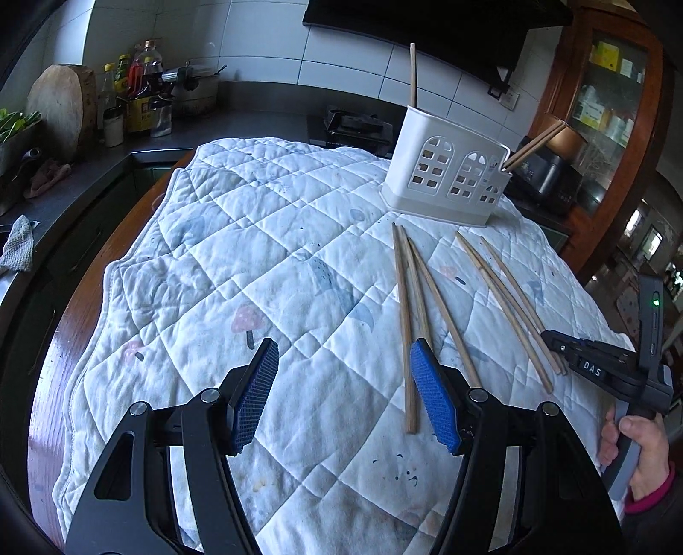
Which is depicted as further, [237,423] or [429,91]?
[429,91]

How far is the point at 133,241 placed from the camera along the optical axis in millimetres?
210

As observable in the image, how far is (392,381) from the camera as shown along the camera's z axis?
0.170m

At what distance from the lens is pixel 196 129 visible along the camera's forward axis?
1.820ft

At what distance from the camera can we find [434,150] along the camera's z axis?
0.293 meters

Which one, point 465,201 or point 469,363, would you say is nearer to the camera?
point 469,363

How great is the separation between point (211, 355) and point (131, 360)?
0.206ft

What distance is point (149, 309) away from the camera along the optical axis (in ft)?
0.523

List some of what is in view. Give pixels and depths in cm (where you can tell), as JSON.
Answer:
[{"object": "holder", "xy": [445, 179], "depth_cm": 32.4}, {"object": "dark counter", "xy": [127, 150]}, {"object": "stove", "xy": [354, 123], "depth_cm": 68.4}]

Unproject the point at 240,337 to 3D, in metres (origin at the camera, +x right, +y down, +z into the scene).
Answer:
(-0.072, 0.042, 0.168)

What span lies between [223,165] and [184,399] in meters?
0.355

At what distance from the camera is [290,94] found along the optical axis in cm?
81.0

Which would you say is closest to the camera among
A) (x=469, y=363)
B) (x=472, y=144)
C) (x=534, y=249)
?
(x=469, y=363)

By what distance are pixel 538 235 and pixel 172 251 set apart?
25.62 inches

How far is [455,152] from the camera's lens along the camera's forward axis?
0.294 meters

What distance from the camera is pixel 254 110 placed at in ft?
2.654

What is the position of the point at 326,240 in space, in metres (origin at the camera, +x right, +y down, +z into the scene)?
(-0.018, -0.037, 0.270)

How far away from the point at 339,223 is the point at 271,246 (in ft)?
0.296
